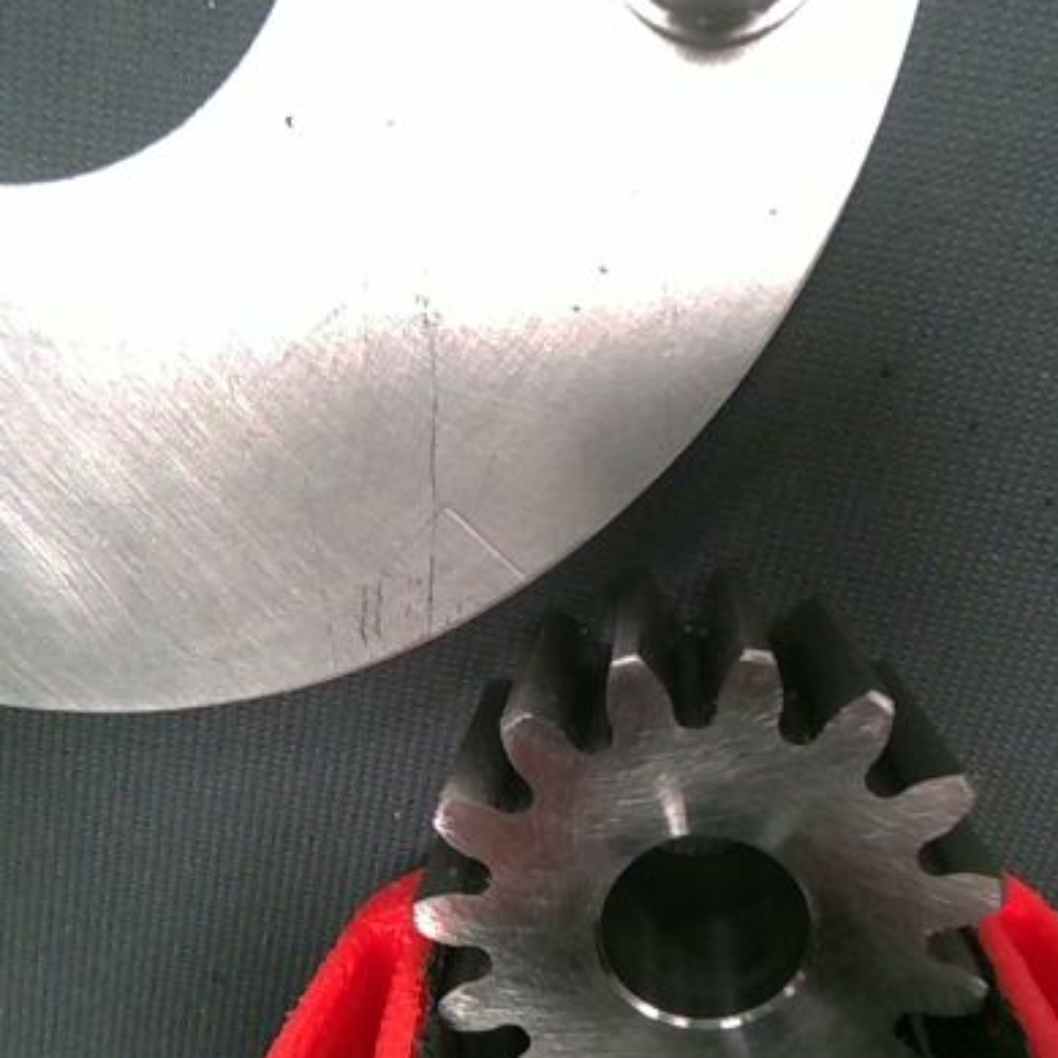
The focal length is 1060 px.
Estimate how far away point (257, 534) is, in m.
0.09
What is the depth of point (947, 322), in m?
0.09
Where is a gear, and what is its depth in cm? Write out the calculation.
Location: (711, 915)
Edges: (517, 1027), (887, 733)
Size in pixels = √((887 - 517)² + (1027 - 733)²) = 473 px
Physical size ≈ 3.4 cm
Distance from the camera = focal length · physical size / size in pixels = 1060 · 3.4 / 473 = 7.6 cm
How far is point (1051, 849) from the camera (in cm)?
9.9
